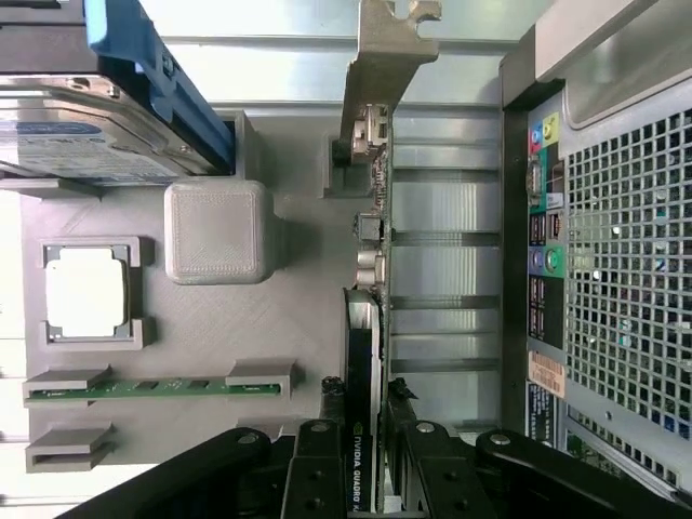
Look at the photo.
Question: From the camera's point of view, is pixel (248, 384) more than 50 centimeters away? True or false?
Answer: false

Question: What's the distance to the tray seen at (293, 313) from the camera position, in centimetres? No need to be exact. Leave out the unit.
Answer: 26

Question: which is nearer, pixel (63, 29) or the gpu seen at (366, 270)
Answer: pixel (63, 29)

